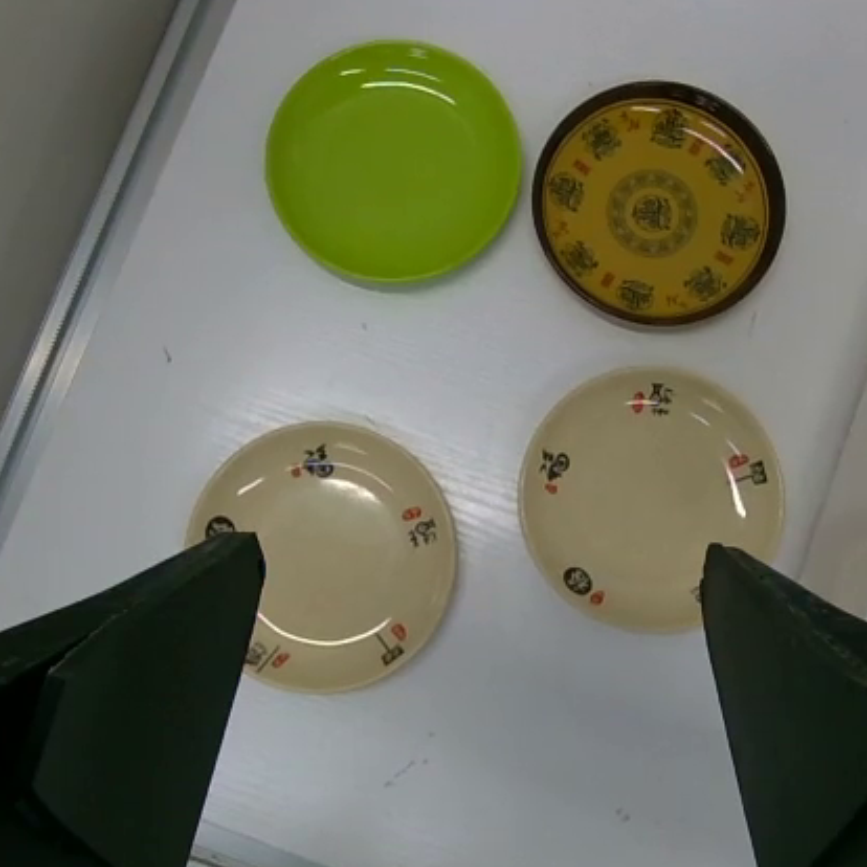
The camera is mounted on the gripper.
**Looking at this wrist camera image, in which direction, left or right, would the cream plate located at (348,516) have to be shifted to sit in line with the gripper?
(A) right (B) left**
A

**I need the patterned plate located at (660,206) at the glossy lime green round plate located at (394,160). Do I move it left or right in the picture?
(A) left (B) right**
A

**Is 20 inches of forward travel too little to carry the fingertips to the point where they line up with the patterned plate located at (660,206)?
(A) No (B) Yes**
A

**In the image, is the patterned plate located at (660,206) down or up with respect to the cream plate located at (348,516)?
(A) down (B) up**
B

